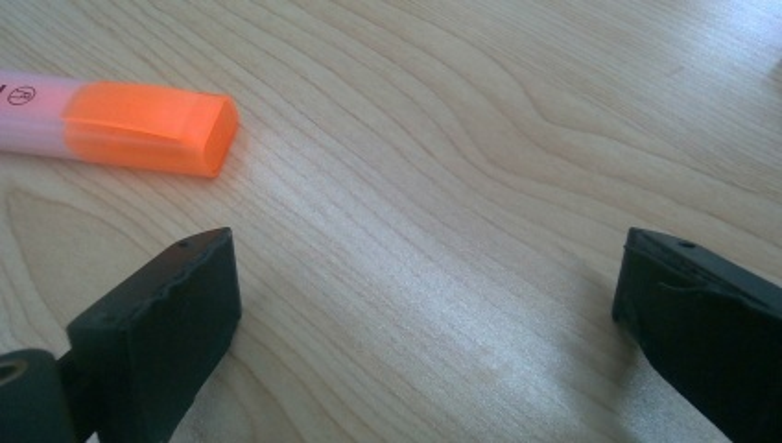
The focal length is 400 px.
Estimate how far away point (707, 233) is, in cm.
10.6
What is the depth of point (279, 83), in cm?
13.2
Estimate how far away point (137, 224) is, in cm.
10.9
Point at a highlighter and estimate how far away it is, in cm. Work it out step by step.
Location: (118, 120)
Endpoints: (110, 165), (121, 83)
Size in the image = √((121 - 110)² + (165 - 83)²) = 83 px
Actual size ≈ 2.4 cm
Distance from the camera = focal length · actual size / size in the image = 400 · 2.4 / 83 = 11.6 cm
